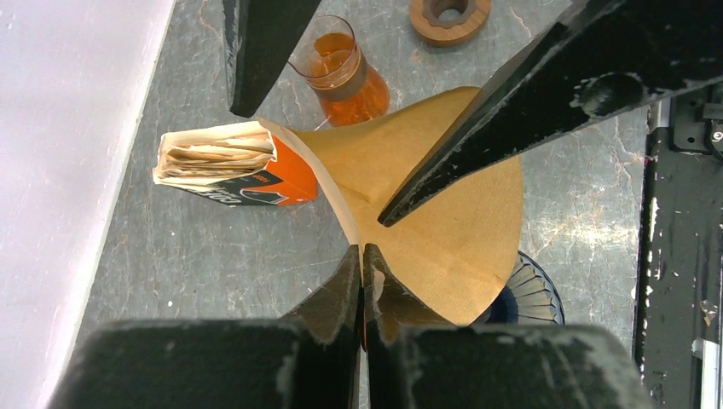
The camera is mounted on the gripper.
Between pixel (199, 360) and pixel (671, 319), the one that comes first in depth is pixel (199, 360).
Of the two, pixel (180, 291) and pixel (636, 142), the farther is pixel (180, 291).
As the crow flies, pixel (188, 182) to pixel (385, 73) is 28.2cm.
